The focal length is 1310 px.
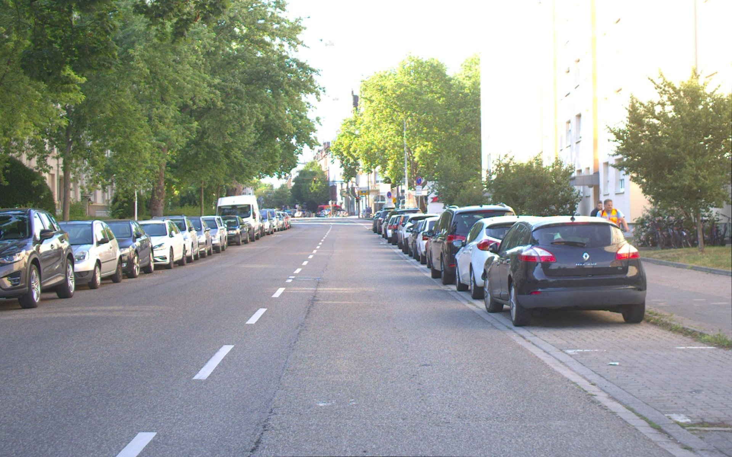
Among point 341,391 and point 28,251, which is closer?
point 341,391

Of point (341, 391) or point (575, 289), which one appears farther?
point (575, 289)

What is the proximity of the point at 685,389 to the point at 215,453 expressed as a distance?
15.5 feet

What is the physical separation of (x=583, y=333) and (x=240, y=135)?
61.0 m

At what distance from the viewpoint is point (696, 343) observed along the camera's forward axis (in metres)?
15.1

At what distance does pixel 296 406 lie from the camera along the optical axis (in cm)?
1043

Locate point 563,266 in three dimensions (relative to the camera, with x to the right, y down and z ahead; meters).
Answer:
(2.61, 0.55, 17.11)

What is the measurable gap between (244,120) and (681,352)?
6318cm

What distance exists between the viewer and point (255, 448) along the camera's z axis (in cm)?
856

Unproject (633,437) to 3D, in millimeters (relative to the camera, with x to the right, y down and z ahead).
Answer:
(1859, 1463, 8992)

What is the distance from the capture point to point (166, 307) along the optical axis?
20.8 metres

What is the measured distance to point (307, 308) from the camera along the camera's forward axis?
21352 mm

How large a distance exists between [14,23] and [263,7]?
3878 centimetres

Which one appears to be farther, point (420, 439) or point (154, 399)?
point (154, 399)

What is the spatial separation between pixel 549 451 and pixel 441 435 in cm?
90

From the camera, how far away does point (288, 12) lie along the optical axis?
3037 inches

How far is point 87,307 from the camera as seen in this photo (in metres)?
20.9

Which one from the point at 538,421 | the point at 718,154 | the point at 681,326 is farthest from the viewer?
the point at 718,154

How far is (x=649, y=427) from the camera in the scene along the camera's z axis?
30.9ft

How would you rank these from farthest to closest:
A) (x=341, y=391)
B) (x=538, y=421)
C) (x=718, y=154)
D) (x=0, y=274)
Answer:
(x=718, y=154), (x=0, y=274), (x=341, y=391), (x=538, y=421)

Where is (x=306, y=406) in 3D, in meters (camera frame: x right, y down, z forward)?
(-0.46, 1.45, 10.47)

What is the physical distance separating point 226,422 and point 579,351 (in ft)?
19.5

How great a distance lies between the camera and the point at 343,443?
8.88 metres
